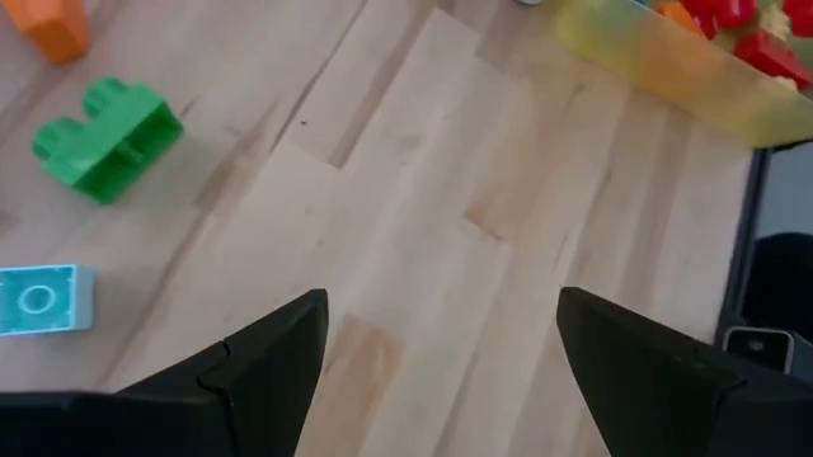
The yellow bin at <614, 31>: lateral and vertical shift needed to align the TCP?
Answer: 14.5 cm to the right, then 9.4 cm up
Lateral offset direction of the block at <46, 292> relative to the TCP: left or right?
Answer: Left
What advance is still needed to bring the fingertips level with the block at <46, 292>?
Answer: Roughly 7.8 cm
how far forward along the gripper's pointing direction is the yellow bin relative to the finger tips
Answer: Roughly 25.0 cm
